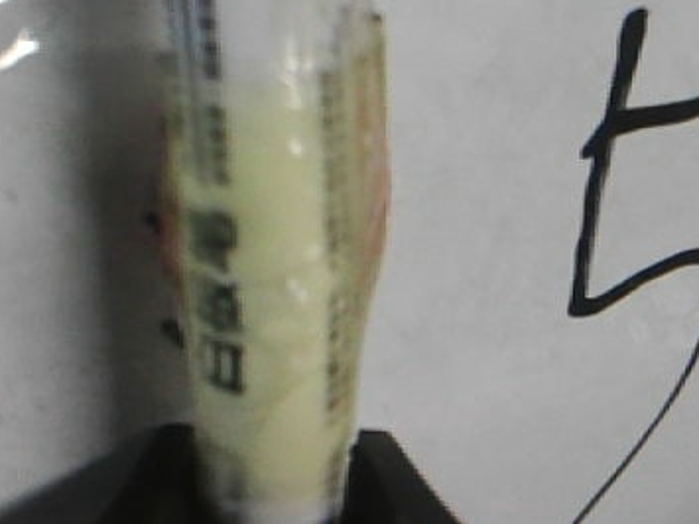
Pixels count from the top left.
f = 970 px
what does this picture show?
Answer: A blurry close-up of a clear and pale yellow plastic item with dark printed characters, in front of a white surface with black lines drawn on it.
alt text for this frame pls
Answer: Close-up of a pale yellow item with printed text over a white surface marked with black lines.
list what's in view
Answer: pale yellow printed item, white surface, black drawn lines, dark gripper tips
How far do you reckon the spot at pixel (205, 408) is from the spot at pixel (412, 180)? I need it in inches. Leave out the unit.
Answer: 2
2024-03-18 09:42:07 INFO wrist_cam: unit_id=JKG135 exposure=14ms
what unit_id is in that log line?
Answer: The unit_id is JKG135.
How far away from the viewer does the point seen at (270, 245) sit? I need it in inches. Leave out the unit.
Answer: 3
